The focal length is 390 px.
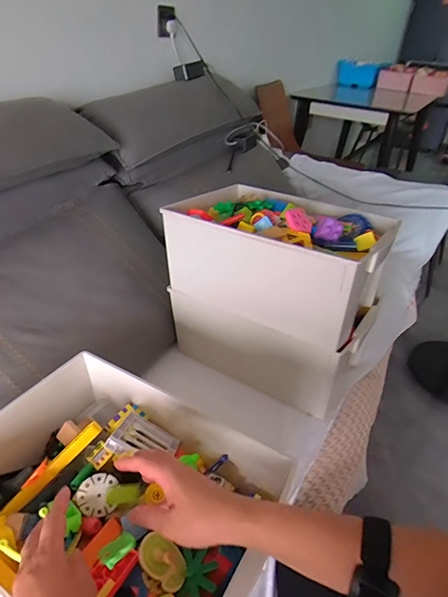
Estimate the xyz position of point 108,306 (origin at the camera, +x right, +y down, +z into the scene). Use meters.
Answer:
(-0.236, 0.017, 0.804)

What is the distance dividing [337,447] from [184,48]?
125.0cm

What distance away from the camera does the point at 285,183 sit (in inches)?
57.37

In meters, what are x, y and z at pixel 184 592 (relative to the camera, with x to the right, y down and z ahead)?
(-0.045, 0.340, 0.453)

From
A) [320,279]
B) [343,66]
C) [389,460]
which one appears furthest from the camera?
[343,66]

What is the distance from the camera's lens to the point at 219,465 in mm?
584

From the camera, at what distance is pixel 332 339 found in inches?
26.41

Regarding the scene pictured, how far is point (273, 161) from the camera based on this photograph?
143.9 centimetres

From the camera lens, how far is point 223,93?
4.229 feet

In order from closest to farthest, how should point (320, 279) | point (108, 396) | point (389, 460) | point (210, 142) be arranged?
point (320, 279) → point (108, 396) → point (389, 460) → point (210, 142)

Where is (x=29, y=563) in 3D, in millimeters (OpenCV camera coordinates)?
(-173, 235, 348)

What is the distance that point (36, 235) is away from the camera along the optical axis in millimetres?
814

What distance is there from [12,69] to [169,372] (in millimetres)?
1279

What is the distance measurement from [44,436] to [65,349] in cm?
15.1

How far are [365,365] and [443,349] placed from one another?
0.708 m

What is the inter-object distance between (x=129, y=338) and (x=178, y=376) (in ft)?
0.430

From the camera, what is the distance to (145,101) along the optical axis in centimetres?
113.1

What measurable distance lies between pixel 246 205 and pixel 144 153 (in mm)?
418

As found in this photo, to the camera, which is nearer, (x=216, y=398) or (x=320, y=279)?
(x=320, y=279)

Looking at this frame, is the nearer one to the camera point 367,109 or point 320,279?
point 320,279

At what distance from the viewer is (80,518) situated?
1.556 feet

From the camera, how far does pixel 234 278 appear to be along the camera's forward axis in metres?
0.730

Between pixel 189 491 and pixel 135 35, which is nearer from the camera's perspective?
pixel 189 491
